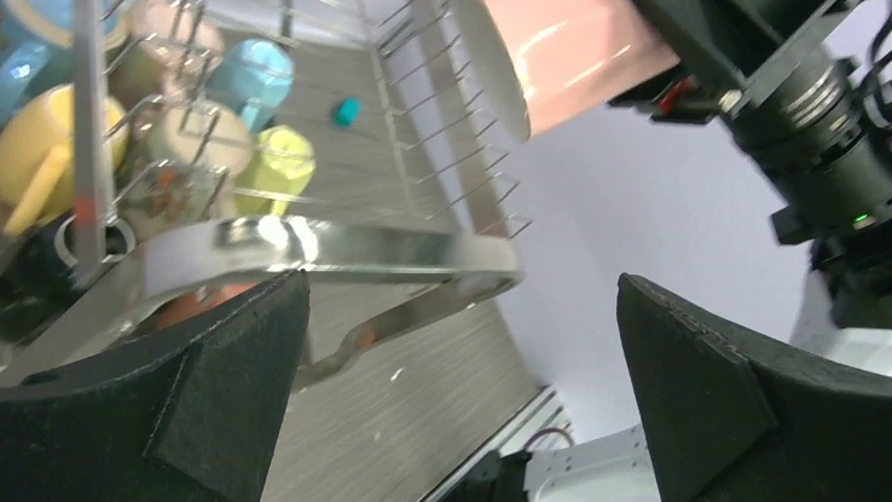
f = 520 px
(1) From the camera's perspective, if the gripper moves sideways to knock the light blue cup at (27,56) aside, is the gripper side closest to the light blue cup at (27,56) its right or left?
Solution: left
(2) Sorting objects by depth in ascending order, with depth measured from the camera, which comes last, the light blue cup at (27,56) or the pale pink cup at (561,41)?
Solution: the light blue cup
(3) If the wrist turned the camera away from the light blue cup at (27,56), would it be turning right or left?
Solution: right
